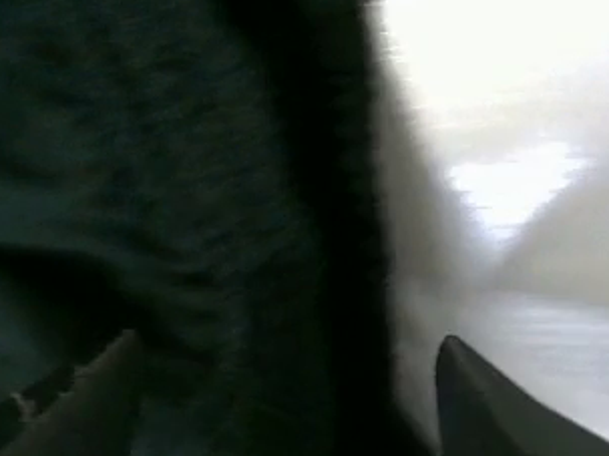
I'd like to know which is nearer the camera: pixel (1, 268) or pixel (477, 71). pixel (477, 71)
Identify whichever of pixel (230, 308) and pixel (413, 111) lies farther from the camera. pixel (230, 308)
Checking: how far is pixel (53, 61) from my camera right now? ~183mm
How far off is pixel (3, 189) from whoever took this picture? ~214mm
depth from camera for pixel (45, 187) ~205mm
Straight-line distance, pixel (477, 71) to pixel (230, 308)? ~76mm
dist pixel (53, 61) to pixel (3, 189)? ~48mm
